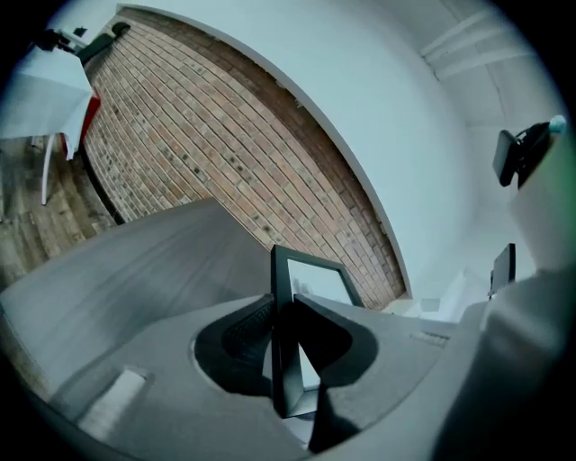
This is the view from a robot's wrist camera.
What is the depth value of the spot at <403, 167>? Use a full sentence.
Measured from the camera, the spot at <403, 167> is 63.0cm away.
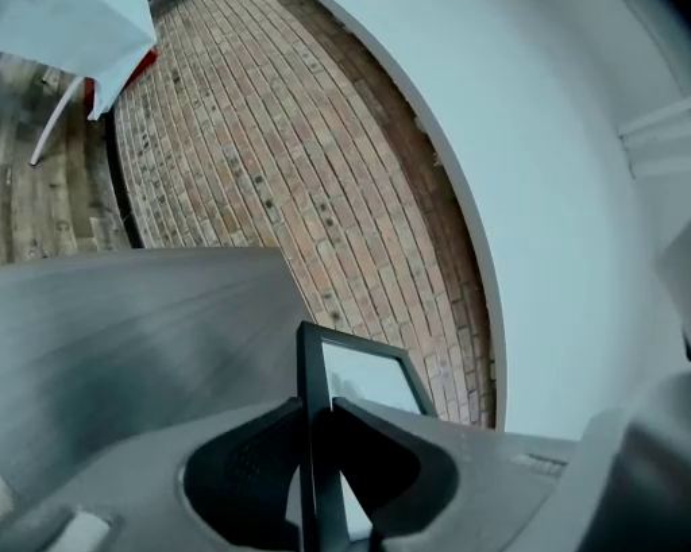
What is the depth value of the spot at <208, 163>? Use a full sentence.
Measured from the camera, the spot at <208, 163> is 72.2cm away.
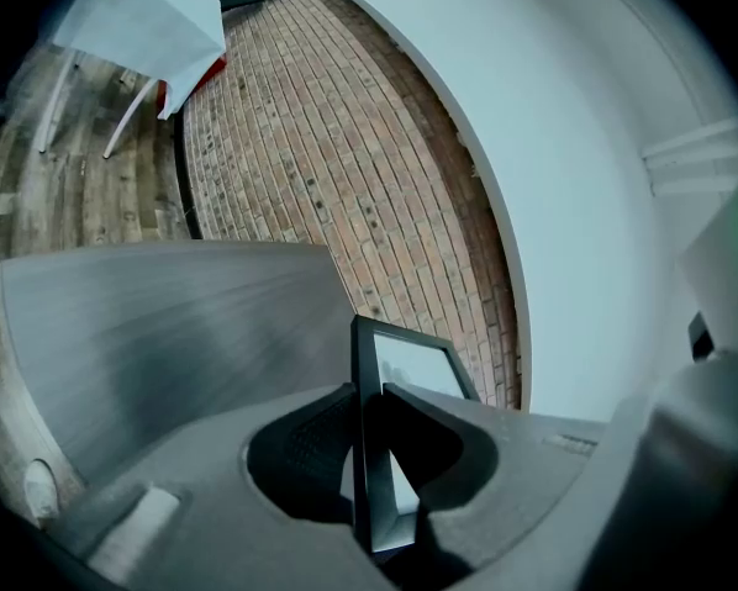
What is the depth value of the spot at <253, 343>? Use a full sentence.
Measured from the camera, the spot at <253, 343> is 26.3cm away.
